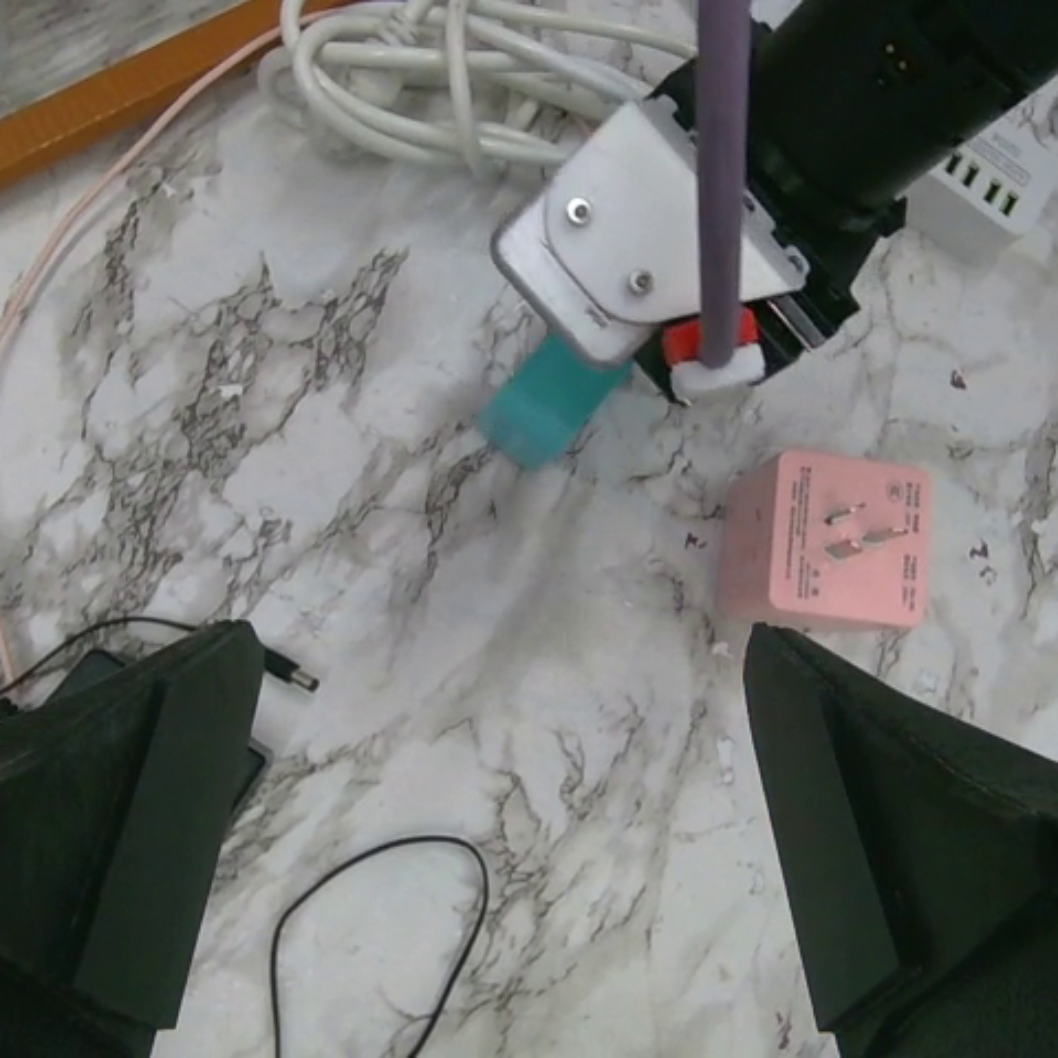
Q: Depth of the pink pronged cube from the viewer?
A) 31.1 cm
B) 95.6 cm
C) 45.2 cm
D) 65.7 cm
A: A
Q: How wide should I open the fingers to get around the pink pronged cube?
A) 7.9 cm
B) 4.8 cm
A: A
